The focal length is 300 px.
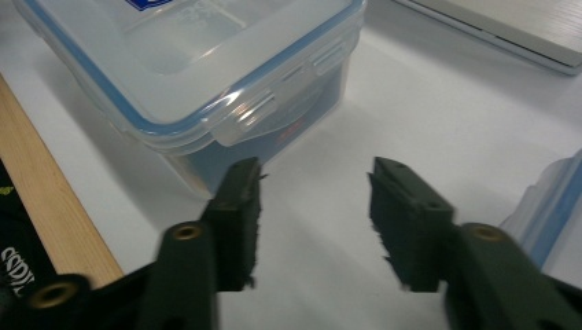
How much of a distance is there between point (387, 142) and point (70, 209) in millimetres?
199

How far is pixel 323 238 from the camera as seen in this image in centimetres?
15.0

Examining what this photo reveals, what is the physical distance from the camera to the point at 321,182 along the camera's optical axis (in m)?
0.17

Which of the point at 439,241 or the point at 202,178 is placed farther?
the point at 202,178

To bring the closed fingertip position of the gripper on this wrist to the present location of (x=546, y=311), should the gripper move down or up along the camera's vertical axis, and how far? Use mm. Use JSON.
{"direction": "down", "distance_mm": 17}

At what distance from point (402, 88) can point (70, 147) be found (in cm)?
21.9

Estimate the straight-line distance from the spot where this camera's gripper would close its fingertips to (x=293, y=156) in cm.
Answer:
6.5

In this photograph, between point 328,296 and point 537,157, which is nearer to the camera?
point 328,296

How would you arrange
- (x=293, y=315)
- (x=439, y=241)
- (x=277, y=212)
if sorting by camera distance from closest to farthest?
(x=439, y=241)
(x=293, y=315)
(x=277, y=212)

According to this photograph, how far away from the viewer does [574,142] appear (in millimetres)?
169

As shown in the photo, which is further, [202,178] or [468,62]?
[468,62]

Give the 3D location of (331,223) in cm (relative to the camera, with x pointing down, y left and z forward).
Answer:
(3.0, -2.1, 15.4)

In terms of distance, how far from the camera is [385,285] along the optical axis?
0.14 m

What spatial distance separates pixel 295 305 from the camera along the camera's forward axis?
0.444ft

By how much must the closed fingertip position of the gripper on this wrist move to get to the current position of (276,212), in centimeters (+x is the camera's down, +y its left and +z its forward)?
(1.9, 1.6, 4.7)

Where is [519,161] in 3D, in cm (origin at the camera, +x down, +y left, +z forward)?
(-0.2, -12.8, 16.5)

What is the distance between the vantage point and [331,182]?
0.545 feet

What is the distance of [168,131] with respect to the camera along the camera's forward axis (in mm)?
109

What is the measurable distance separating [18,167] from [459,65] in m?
0.31

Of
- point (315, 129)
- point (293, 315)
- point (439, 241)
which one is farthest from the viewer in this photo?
point (315, 129)

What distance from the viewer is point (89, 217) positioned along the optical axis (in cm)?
16.6

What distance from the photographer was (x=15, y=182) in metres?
0.20

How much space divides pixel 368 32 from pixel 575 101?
0.14 metres

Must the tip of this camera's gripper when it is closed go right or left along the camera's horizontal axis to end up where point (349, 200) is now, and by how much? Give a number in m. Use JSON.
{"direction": "right", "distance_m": 0.023}

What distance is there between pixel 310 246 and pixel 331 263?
0.01 meters

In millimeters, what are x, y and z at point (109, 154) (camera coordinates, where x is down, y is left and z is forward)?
(-6, 113, 185)
